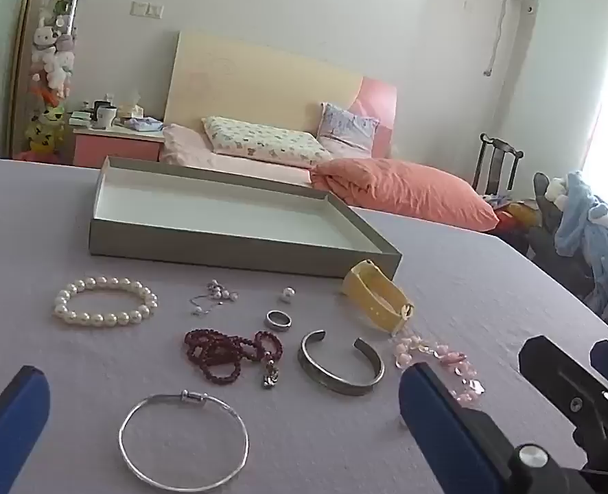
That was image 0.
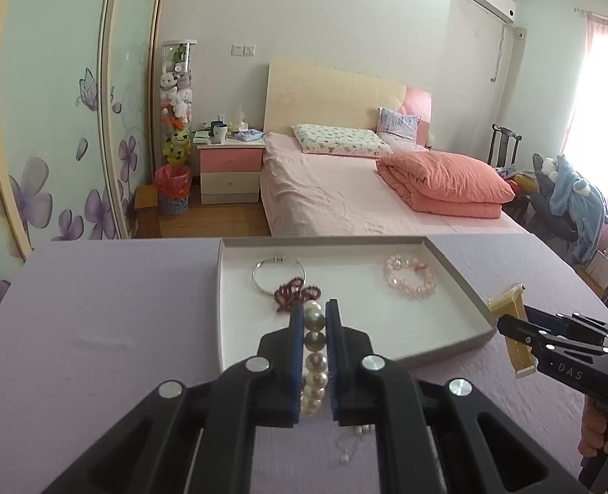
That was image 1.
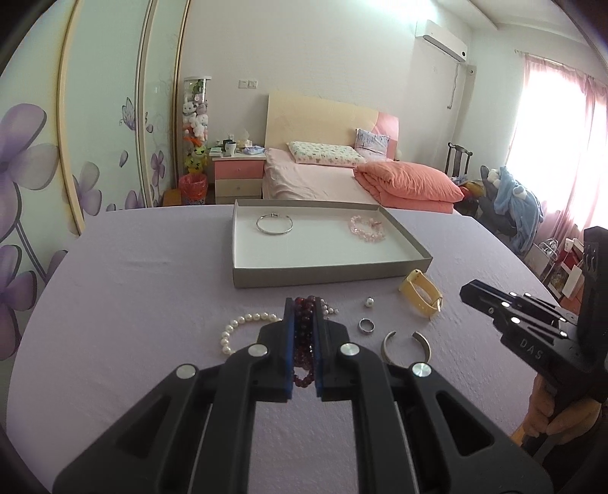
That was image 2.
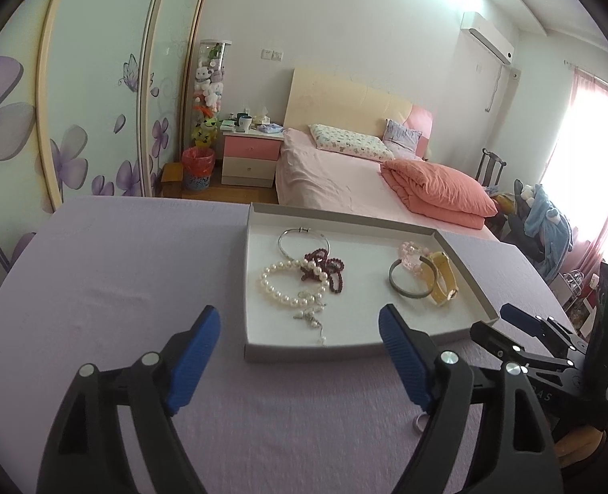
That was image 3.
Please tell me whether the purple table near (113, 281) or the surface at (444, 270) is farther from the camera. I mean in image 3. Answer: The surface at (444, 270)
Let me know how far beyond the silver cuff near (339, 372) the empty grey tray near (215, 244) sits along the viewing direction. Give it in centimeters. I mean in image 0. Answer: 7 centimetres
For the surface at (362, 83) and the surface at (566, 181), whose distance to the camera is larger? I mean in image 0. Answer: The surface at (362, 83)
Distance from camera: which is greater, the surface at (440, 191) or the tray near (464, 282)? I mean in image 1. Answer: The surface at (440, 191)
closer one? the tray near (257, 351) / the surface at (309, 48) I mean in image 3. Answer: The tray near (257, 351)
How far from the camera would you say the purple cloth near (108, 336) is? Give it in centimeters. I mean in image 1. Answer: 25 centimetres
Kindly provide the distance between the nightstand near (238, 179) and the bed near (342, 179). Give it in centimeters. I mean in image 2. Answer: 91 centimetres
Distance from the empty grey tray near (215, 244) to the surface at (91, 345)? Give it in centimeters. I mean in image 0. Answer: 16 centimetres
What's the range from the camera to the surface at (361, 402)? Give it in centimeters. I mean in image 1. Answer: 6 centimetres
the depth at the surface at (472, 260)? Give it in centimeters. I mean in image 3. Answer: 43 centimetres
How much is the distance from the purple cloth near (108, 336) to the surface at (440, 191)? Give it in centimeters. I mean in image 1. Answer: 137 centimetres
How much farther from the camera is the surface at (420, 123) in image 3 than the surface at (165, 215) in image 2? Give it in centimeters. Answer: 167 centimetres
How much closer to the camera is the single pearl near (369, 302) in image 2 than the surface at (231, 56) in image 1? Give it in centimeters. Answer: 140 centimetres
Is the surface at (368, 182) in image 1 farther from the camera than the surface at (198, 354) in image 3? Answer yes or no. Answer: Yes
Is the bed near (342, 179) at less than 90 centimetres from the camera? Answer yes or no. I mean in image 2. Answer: No
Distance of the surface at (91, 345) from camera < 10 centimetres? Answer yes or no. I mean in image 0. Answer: No
